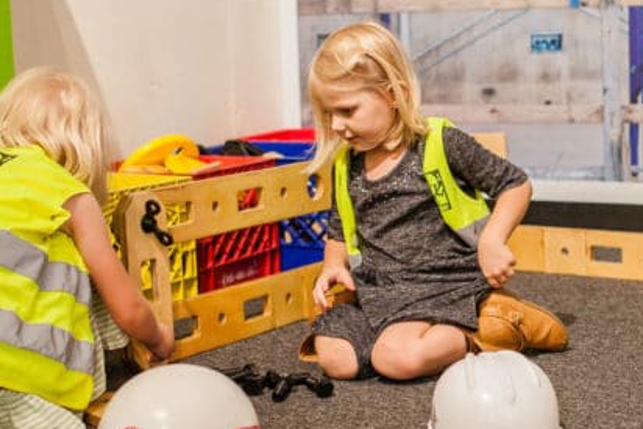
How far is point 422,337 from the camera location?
279 centimetres

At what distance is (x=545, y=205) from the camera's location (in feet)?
17.1

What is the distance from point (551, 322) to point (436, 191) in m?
0.41

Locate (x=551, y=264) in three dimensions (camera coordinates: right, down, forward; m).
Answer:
(0.72, 0.16, 3.94)

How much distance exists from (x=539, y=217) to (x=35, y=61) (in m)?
2.34

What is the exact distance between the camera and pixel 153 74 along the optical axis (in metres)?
3.83

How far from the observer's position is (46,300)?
2.45m

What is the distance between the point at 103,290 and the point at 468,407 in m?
0.77

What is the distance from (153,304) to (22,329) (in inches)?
24.7

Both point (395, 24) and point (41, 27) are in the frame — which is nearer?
point (41, 27)

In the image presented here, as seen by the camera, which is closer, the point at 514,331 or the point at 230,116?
the point at 514,331

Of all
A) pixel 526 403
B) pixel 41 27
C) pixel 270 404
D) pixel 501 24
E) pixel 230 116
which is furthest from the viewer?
pixel 501 24

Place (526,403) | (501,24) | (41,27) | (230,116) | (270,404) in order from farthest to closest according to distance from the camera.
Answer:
(501,24)
(230,116)
(41,27)
(270,404)
(526,403)

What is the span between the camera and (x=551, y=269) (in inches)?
155

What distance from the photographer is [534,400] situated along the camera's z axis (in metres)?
2.27

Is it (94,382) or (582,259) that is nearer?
(94,382)

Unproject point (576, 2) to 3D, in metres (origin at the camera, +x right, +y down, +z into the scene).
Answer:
(1.04, -0.87, 5.14)

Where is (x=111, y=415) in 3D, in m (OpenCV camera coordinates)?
(-0.33, 0.32, 2.07)

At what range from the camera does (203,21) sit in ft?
13.3

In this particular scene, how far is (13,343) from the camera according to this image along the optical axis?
2.38 m

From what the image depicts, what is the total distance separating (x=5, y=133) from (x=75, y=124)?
0.14 m

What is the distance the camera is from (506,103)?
5571 millimetres

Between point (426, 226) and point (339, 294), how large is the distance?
284 mm
